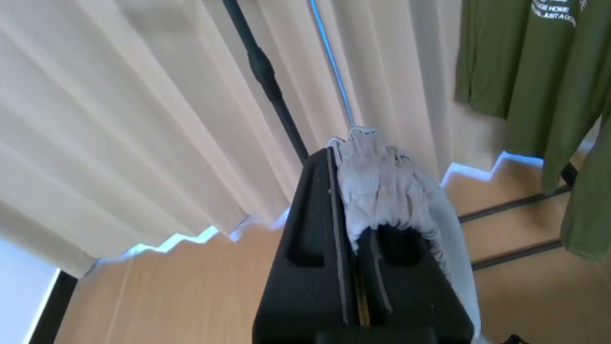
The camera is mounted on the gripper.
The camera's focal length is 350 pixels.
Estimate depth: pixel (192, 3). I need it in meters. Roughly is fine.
Approximately 0.7 m.
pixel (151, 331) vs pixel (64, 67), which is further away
Pixel (151, 331).
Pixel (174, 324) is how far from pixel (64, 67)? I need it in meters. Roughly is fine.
Approximately 0.9 m.
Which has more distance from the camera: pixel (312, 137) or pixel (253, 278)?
Pixel (253, 278).
